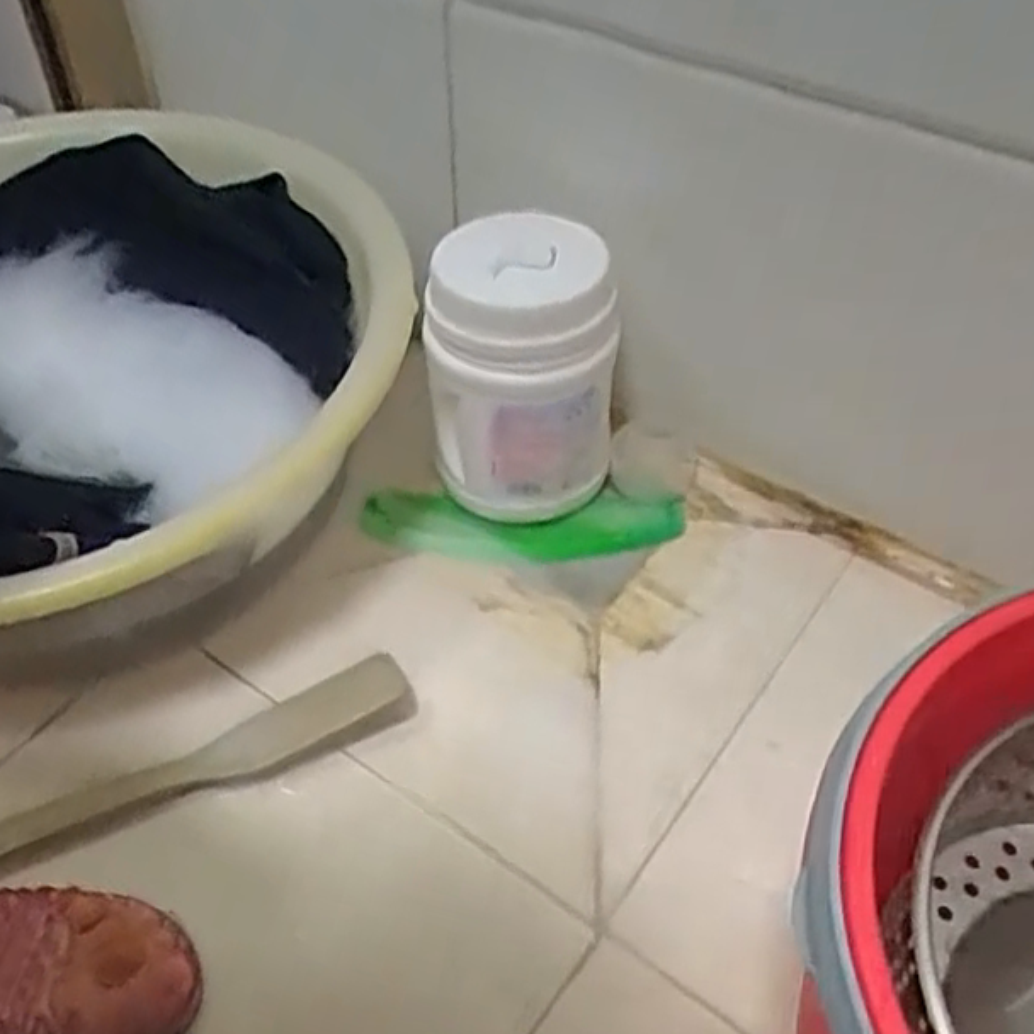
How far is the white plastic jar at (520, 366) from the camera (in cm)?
62.2
